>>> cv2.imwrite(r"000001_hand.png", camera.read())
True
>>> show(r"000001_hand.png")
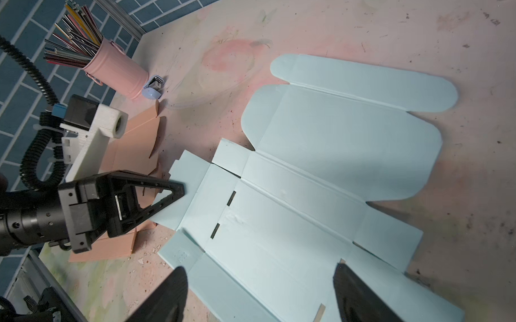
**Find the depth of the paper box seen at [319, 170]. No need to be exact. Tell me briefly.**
0.22 m from the camera.

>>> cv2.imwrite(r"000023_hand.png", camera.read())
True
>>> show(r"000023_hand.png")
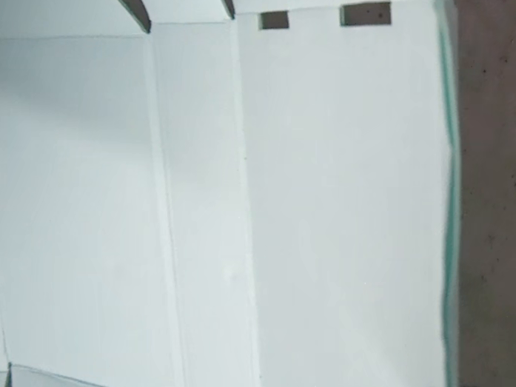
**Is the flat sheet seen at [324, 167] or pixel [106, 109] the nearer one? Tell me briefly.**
The flat sheet seen at [324, 167] is nearer.

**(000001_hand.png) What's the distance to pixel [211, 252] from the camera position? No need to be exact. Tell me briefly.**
Looks like 0.24 m.

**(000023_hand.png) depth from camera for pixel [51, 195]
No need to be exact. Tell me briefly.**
Roughly 0.24 m.

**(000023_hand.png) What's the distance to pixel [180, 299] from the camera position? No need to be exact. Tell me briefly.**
I'd estimate 0.21 m.

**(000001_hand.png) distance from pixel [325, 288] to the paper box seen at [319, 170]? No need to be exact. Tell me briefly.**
0.11 m

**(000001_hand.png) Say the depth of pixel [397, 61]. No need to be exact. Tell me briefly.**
It's 0.23 m away.

